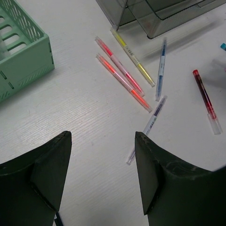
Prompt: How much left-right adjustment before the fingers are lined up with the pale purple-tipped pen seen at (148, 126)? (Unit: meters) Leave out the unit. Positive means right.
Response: +0.077

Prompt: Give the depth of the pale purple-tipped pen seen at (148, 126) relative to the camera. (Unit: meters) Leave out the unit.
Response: 0.344

